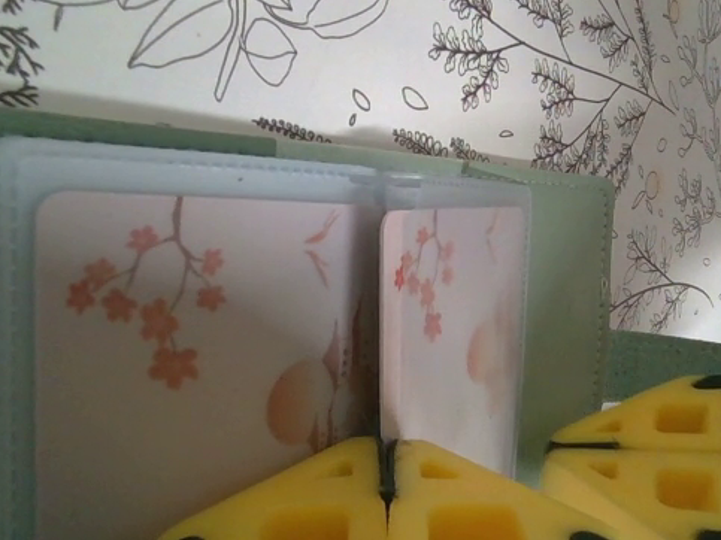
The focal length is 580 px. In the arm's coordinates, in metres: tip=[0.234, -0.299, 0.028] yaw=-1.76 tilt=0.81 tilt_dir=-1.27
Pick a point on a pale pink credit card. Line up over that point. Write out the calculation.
Pale pink credit card: pixel (193, 348)
Going straight down, the gripper lands at: (330, 443)
Gap right in the picture ≈ -0.029 m
Gap up in the picture ≈ 0.025 m
Picture right, in the arm's axes = (cos(yaw), sin(yaw)) = (cos(-1.76), sin(-1.76)) = (-0.188, -0.982)
Picture up, in the arm's axes = (-sin(yaw), cos(yaw)) = (0.982, -0.188)
Move = gap right · picture right + gap up · picture up = -0.029 · (-0.188, -0.982) + 0.025 · (0.982, -0.188) = (0.030, 0.024) m
Target = tip + move = (0.234, -0.299) + (0.030, 0.024) = (0.264, -0.275) m
Distance to move = √(0.030² + 0.024²) = 0.038 m
Lined up before moving (within 0.02 m)? 0.038 ≥ 0.02, so no
